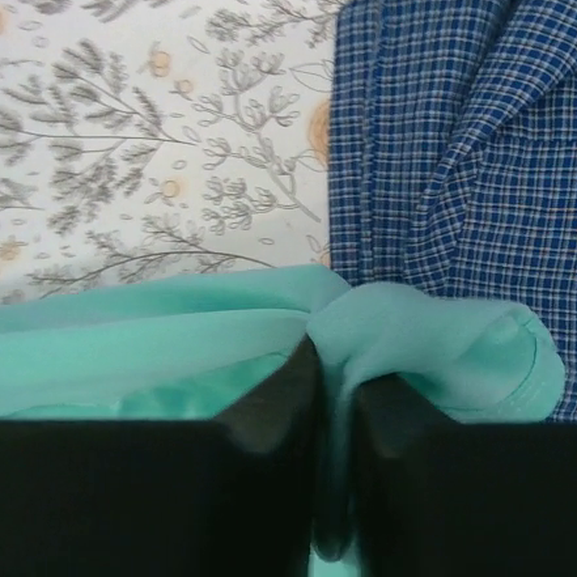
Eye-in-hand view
Prompt: distance left right from fingers to the cloth seen at 544,122?
Response: right 9.4 cm

Prompt: Is the gripper going to be short of the cloth seen at 544,122 even after moving 6 cm in the direction it points? Answer yes or no.
Response: yes

